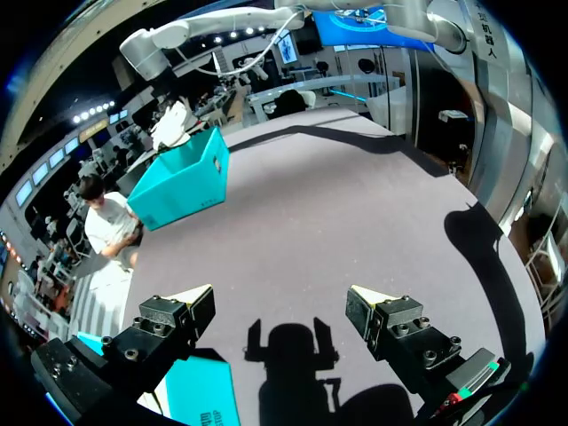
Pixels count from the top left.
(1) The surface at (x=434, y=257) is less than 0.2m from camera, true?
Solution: Nope.
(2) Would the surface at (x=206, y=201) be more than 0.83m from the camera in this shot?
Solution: Nope.
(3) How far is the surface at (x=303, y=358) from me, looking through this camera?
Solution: 0.212m.
